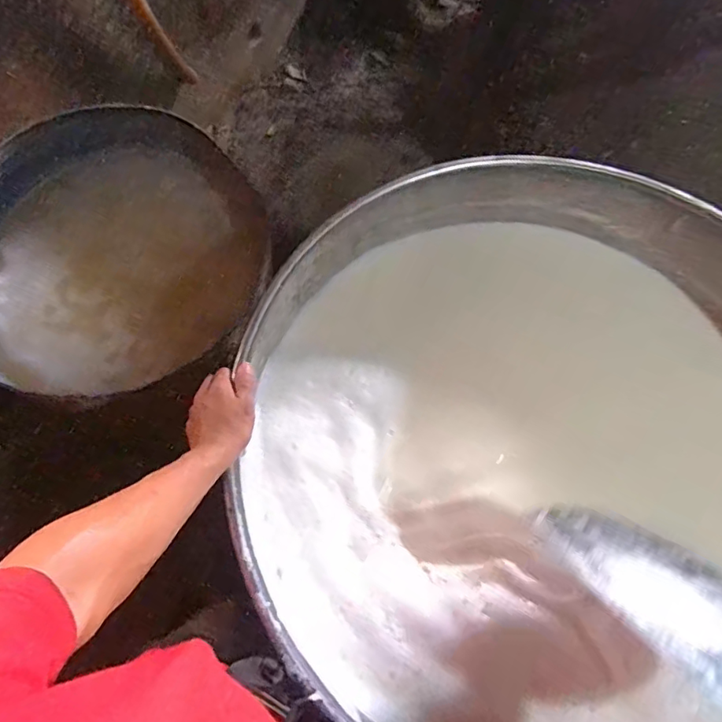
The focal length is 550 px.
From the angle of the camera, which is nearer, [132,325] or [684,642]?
[684,642]

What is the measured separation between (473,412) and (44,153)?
2.982 ft

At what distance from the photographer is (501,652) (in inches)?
27.36

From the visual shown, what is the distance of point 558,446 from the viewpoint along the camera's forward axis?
840 mm

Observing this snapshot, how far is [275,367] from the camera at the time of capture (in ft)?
2.593

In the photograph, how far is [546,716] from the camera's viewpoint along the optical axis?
680 mm

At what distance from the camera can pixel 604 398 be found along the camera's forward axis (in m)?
0.869

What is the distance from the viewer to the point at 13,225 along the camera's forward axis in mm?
950

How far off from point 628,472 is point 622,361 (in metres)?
0.167

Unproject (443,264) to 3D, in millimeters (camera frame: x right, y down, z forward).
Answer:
(125, -155, 885)

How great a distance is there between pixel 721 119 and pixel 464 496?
2.951 ft

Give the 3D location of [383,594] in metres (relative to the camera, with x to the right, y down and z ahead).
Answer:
(0.023, 0.285, 0.690)

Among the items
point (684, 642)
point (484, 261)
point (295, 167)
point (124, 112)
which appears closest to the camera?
point (684, 642)

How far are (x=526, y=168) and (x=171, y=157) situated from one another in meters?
0.651

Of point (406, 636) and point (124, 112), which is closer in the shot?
point (406, 636)

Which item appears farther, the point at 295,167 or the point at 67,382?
the point at 295,167

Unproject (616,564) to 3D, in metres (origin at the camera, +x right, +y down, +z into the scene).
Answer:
(0.207, 0.168, 0.495)

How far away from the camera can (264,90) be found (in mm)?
1763

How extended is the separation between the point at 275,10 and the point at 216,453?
161.9cm

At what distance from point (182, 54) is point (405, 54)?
0.985m

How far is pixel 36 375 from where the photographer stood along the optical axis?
89.4 centimetres

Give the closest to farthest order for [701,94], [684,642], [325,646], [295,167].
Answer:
[684,642] < [325,646] < [701,94] < [295,167]

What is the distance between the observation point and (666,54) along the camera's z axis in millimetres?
1098
